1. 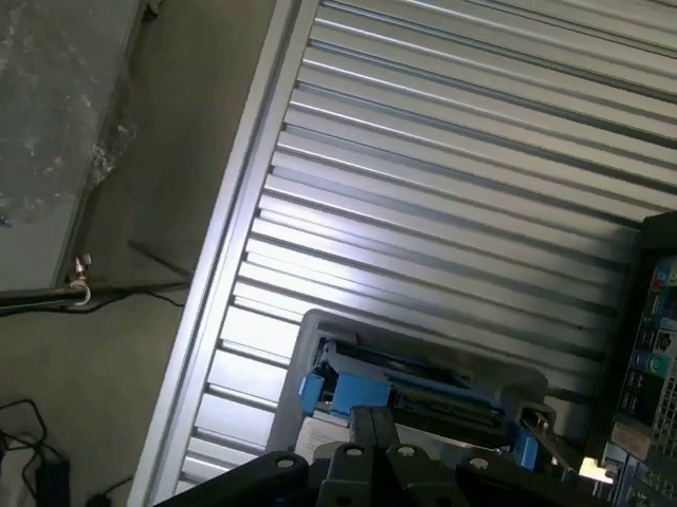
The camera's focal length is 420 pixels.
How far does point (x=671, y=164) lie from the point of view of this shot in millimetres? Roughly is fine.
about 360 mm
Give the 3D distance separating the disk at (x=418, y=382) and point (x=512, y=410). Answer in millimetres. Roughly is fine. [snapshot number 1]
about 134 mm
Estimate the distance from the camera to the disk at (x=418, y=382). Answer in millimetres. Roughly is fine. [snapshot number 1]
about 235 mm
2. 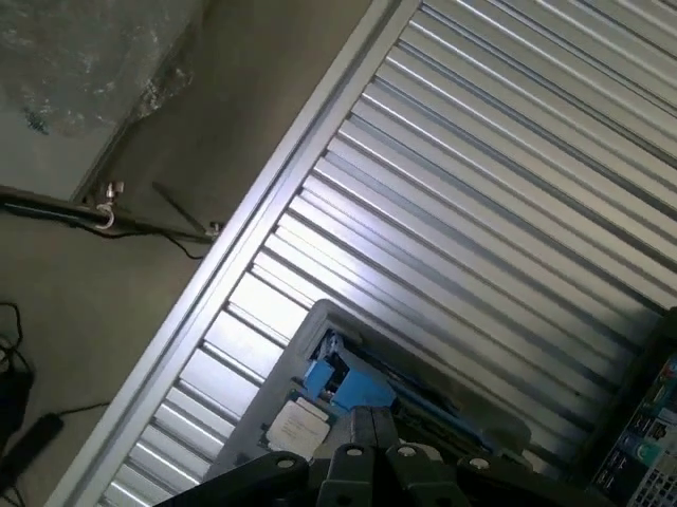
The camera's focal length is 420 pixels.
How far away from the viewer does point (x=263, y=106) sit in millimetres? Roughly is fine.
about 1234 mm
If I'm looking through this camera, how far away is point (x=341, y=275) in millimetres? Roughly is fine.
about 362 mm
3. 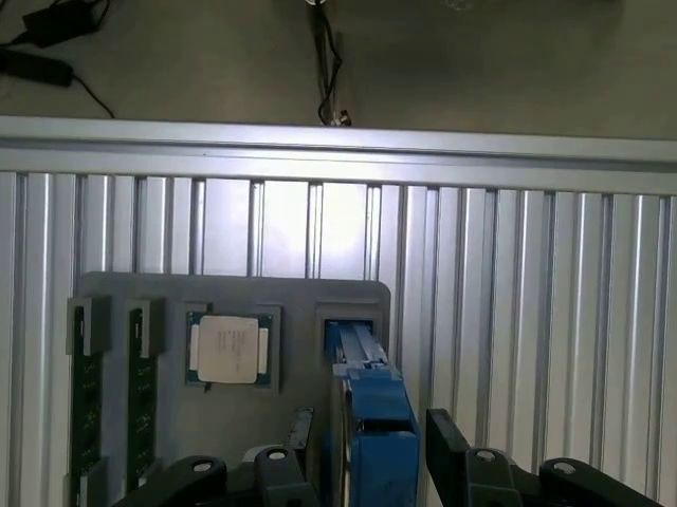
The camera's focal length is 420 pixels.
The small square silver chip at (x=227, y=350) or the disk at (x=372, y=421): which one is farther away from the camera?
the small square silver chip
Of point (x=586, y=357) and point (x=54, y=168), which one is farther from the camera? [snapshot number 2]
point (x=54, y=168)
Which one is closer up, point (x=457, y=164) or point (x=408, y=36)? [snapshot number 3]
point (x=457, y=164)
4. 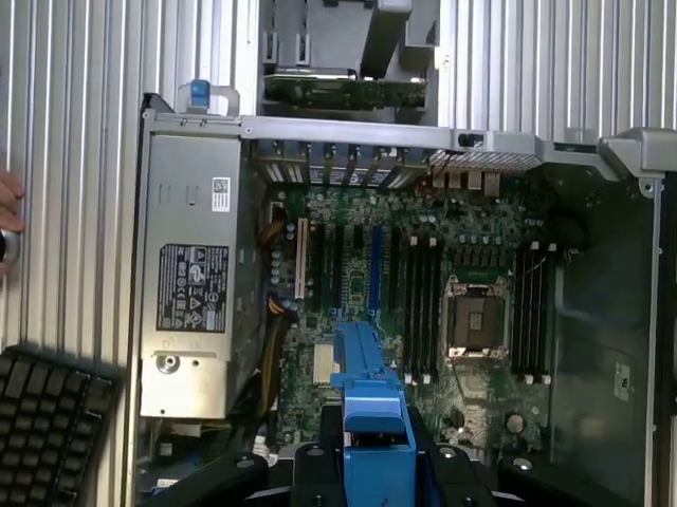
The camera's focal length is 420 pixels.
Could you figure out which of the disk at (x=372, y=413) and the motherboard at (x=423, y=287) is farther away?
the motherboard
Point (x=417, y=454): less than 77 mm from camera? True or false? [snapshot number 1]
false
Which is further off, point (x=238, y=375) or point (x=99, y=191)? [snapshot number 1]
point (x=99, y=191)
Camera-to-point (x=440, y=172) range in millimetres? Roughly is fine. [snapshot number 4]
about 444 mm
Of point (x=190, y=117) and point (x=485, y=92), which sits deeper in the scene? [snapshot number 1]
point (x=190, y=117)
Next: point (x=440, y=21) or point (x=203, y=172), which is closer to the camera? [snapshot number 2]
point (x=440, y=21)
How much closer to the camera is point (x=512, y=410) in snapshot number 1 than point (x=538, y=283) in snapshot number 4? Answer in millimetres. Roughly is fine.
150 mm
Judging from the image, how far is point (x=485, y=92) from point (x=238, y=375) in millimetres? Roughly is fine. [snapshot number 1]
about 330 mm
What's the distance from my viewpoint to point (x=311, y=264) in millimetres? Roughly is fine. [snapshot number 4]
about 456 mm
